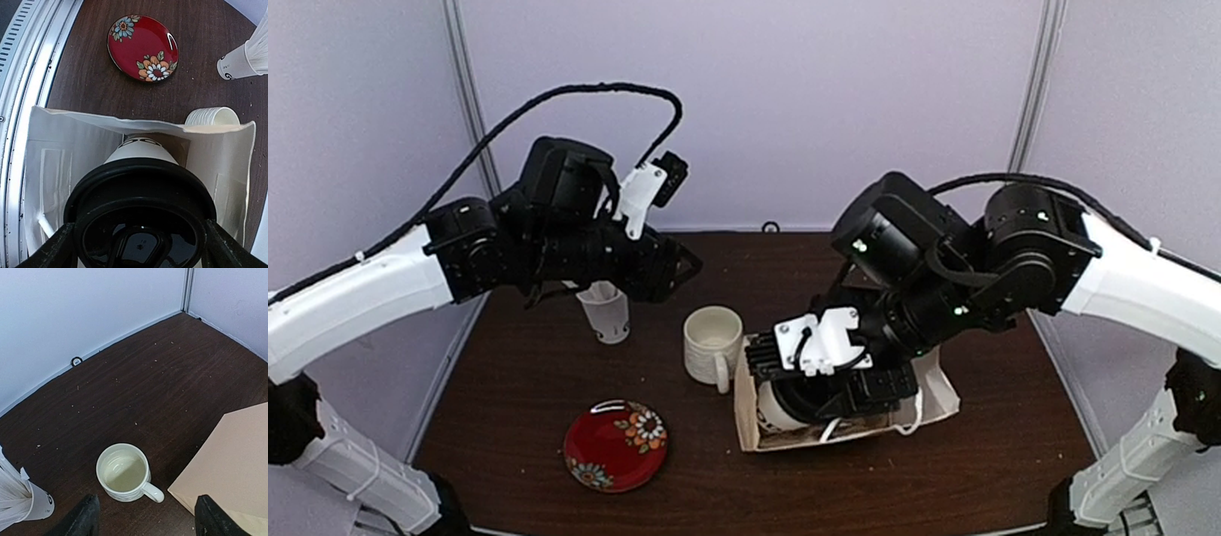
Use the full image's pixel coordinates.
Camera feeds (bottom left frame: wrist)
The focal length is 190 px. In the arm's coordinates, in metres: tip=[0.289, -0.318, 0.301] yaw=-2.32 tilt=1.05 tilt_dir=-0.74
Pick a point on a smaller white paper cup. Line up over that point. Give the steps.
Smaller white paper cup: pixel (37, 506)
Spot straight below the gripper: (148, 519)
Error right in the image ~ -0.190 m
Error up in the image ~ 0.000 m
Image right, in the arm's axes = (cos(yaw), sin(yaw)) = (cos(-2.32), sin(-2.32)) = (-0.681, -0.732)
Image up, in the arm's axes = (-sin(yaw), cos(yaw)) = (0.732, -0.681)
Move = error right * image right + error up * image up = -0.190 * (-0.681, -0.732) + 0.000 * (0.732, -0.681) = (0.129, 0.139) m
New position = tip + move = (0.289, -0.318) + (0.129, 0.139) = (0.418, -0.179) m
Distance to move = sqrt(0.129**2 + 0.139**2) = 0.190 m
Lined up to begin with (within 0.02 m)? 0.190 >= 0.02, so no
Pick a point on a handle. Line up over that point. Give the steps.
Handle: pixel (153, 492)
Spot straight below the gripper: (148, 519)
Error right in the image ~ 0.009 m
Error up in the image ~ 0.045 m
Image right, in the arm's axes = (cos(yaw), sin(yaw)) = (cos(-2.32), sin(-2.32)) = (-0.681, -0.732)
Image up, in the arm's axes = (-sin(yaw), cos(yaw)) = (0.732, -0.681)
Move = error right * image right + error up * image up = 0.009 * (-0.681, -0.732) + 0.045 * (0.732, -0.681) = (0.027, -0.037) m
New position = tip + move = (0.289, -0.318) + (0.027, -0.037) = (0.316, -0.355) m
Distance to move = sqrt(0.027**2 + (-0.037)**2) = 0.046 m
Lined up to begin with (within 0.02 m)? 0.046 >= 0.02, so no
